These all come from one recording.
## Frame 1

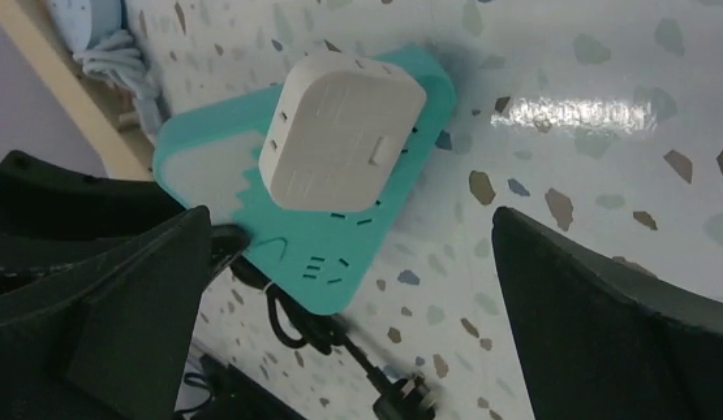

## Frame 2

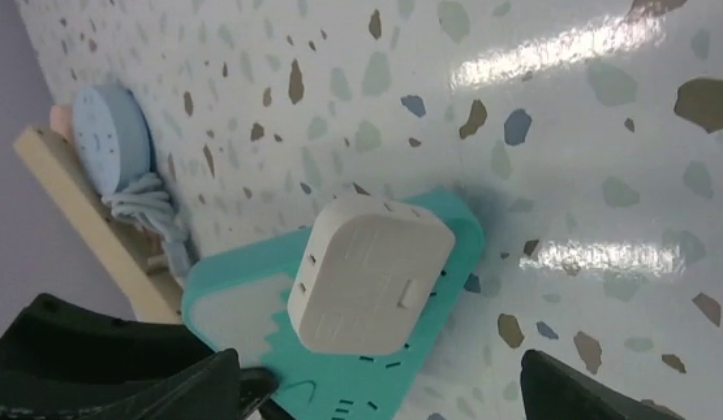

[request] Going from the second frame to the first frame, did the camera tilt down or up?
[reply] Down
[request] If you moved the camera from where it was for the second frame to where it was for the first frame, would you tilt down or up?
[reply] Down
